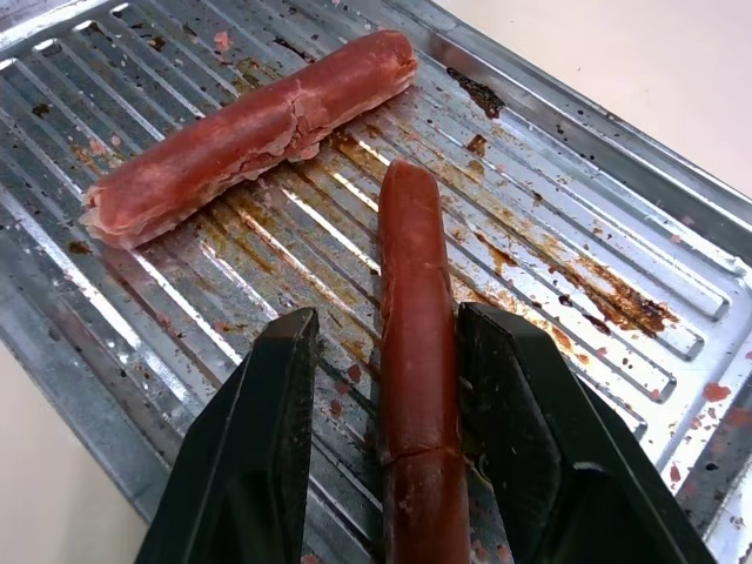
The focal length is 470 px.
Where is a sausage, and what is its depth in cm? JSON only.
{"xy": [280, 120], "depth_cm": 11.5}
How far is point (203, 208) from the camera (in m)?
0.121
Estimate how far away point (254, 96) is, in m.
0.115
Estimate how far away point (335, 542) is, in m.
0.090
